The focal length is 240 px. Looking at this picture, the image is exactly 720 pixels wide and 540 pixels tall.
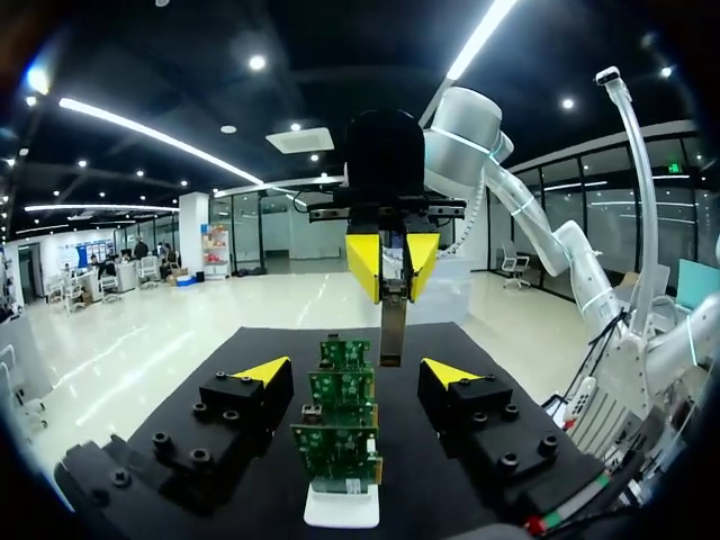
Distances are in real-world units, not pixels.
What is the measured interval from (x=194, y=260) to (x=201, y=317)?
2.979 meters

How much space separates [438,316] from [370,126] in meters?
2.477

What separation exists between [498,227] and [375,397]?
584.0cm

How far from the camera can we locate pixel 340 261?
222.49 inches

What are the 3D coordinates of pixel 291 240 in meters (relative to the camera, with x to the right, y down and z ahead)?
(-1.742, -0.838, 5.685)

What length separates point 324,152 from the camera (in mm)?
4181

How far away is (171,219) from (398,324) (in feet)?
24.593

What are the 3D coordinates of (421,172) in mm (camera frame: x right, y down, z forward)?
(51, -87, 186)

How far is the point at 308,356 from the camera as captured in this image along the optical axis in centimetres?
54.1

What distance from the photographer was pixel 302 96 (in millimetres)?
2199

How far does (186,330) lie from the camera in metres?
2.382

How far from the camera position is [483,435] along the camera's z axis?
4.8 cm

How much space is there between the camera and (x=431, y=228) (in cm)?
15.5

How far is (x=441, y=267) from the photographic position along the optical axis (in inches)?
93.05

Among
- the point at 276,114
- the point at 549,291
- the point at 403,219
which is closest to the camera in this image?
the point at 403,219

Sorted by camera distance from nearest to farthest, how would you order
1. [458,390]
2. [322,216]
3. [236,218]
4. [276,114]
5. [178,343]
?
[458,390] → [322,216] → [178,343] → [276,114] → [236,218]

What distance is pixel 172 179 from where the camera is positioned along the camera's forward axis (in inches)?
151.76

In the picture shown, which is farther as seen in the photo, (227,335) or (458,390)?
(227,335)

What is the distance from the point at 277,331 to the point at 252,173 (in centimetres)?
537.1

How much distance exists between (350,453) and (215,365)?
0.465 meters

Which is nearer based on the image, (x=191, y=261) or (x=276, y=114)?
(x=276, y=114)

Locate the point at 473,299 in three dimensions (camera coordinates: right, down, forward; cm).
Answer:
(182.0, 42.5, 357.0)

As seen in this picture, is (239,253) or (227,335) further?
(239,253)
